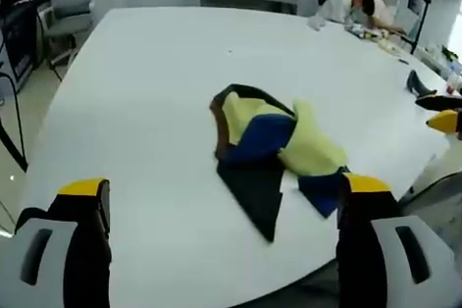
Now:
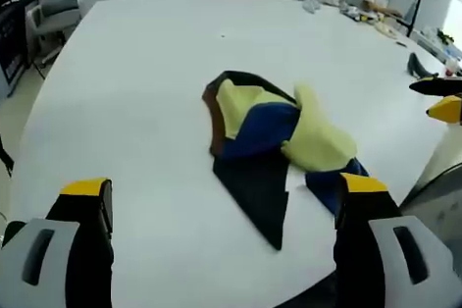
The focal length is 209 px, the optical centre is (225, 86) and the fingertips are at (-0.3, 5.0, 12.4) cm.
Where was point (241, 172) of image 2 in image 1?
[241, 174]
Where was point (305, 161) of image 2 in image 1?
[299, 166]
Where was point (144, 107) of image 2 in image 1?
[154, 114]
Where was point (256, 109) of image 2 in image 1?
[257, 119]
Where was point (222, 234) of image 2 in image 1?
[221, 228]
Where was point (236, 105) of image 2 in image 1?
[240, 115]
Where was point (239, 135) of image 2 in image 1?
[241, 142]
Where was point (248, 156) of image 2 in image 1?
[248, 160]
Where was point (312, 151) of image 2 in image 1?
[305, 158]
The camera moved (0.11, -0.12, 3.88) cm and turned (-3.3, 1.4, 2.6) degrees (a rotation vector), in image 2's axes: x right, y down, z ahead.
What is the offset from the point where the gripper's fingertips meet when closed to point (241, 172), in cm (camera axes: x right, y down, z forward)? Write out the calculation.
In image 1: (241, 174)
Lens distortion: too large to triangulate
Estimated depth ≈ 25.4 cm
Right of the camera ≈ 2.0 cm
Down from the camera ≈ 11.0 cm
From the fingertips = (right, down, depth) - fingertips = (2.0, 11.0, 25.4) - (-0.3, 5.0, 12.4) = (2.3, 6.0, 13.0) cm
Would the fingertips close on that exact spot? no
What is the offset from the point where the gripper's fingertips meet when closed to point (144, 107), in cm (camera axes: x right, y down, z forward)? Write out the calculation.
In image 1: (154, 114)
Lens distortion: small
With the camera's turn undone = (154, 114) rotated by (3.3, -1.4, -2.6) degrees = (150, 105)
Parallax in x = 150 - 144 = 6 px, too small to triangulate
Estimated depth ≈ 33.2 cm
Right of the camera ≈ -13.6 cm
Down from the camera ≈ 3.5 cm
From the fingertips = (right, down, depth) - fingertips = (-13.6, 3.5, 33.2) - (-0.3, 5.0, 12.4) = (-13.3, -1.5, 20.8) cm
Would the fingertips close on that exact spot? no
